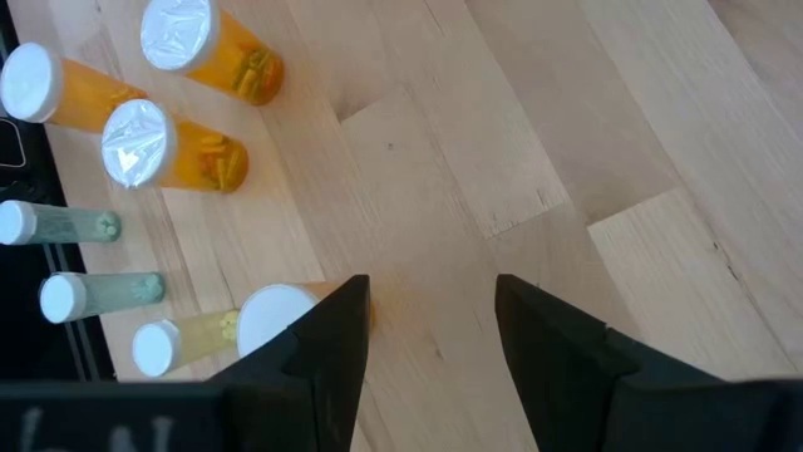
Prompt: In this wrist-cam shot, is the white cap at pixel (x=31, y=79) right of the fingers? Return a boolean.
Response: false

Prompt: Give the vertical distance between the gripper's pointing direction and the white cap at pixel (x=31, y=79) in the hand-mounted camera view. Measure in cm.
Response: up 5.4 cm

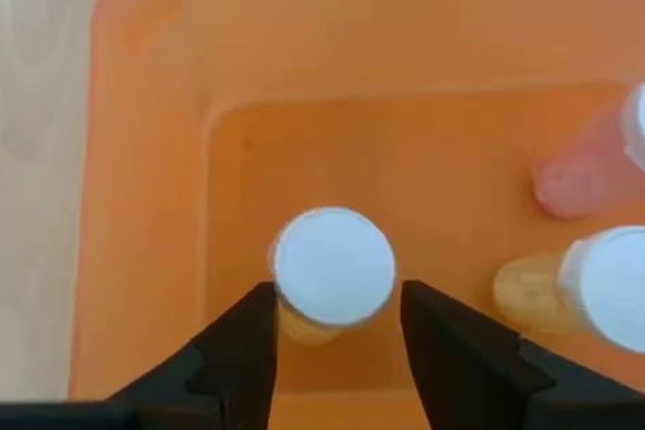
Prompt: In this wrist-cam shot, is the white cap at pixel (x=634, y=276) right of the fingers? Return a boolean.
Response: true

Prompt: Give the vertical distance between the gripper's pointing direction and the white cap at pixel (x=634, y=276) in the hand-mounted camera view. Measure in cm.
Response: up 1.5 cm

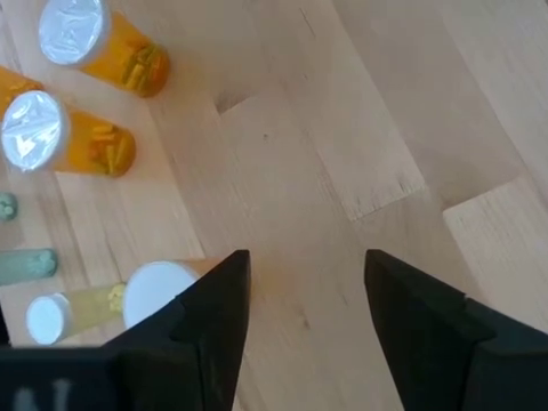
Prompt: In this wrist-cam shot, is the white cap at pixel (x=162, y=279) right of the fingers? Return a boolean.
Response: false

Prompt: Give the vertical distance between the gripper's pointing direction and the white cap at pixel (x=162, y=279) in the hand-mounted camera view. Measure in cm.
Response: down 3.5 cm

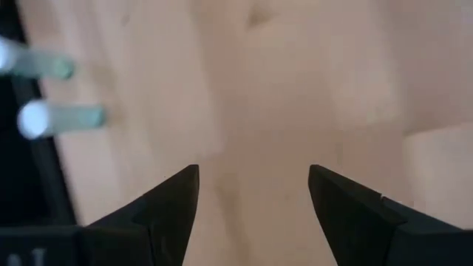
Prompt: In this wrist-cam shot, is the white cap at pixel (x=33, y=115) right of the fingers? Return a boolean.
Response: false

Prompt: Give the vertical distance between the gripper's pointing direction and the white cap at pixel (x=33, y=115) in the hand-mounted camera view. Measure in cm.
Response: up 0.5 cm

